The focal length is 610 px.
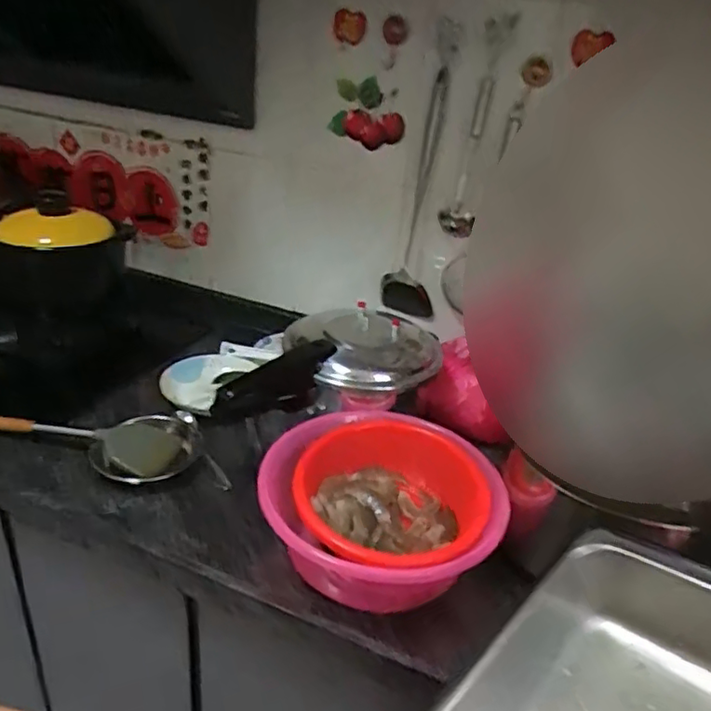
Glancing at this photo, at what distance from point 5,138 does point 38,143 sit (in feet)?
0.262

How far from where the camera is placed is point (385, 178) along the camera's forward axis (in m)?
1.155

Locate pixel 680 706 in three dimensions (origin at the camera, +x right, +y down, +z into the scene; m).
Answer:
(0.237, 0.256, 0.445)

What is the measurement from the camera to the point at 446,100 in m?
1.006

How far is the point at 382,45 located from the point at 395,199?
0.901 ft

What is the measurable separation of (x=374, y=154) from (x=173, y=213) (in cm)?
46.0

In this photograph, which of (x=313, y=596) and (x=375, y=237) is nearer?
(x=313, y=596)

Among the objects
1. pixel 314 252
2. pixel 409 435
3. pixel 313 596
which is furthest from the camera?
pixel 314 252

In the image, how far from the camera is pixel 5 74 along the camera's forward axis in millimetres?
1329

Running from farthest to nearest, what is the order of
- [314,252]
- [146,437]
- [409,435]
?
[314,252] > [146,437] > [409,435]

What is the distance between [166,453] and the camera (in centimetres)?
90.7

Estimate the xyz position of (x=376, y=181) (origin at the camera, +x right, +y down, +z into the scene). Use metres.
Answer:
(0.040, -0.334, 1.176)

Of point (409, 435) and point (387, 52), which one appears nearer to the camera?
point (409, 435)

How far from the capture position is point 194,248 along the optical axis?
133.6cm

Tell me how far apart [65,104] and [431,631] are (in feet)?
4.105

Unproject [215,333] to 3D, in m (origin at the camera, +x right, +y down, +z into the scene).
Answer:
(-0.303, -0.047, 1.323)

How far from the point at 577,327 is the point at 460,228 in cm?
30.8

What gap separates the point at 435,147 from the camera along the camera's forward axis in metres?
1.007

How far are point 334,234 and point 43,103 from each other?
68.3 centimetres

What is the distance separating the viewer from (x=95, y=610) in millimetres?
920

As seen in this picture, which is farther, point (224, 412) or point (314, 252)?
point (314, 252)

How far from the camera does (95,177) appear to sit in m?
1.347

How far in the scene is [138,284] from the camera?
50.48 inches
